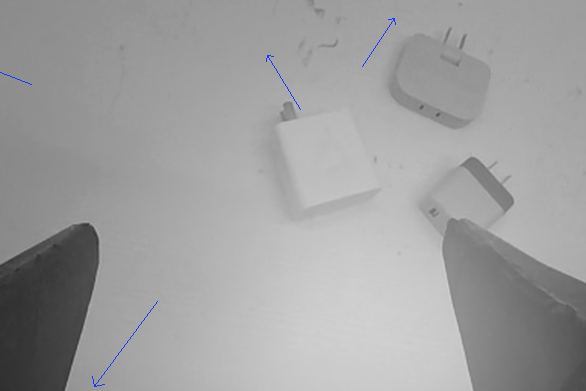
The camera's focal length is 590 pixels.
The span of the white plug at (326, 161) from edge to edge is 5.4 centimeters.
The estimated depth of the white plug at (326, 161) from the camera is 35.4 centimeters.
